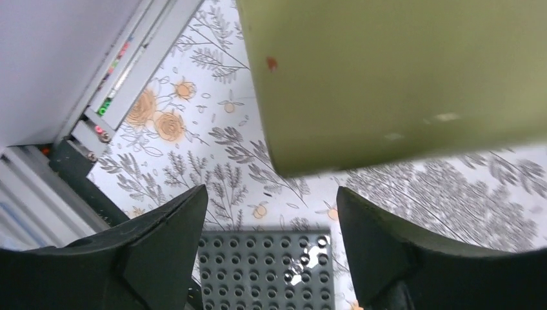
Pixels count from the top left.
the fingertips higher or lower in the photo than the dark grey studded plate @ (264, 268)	higher
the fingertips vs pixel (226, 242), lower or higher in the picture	higher
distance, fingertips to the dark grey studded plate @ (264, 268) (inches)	5.2
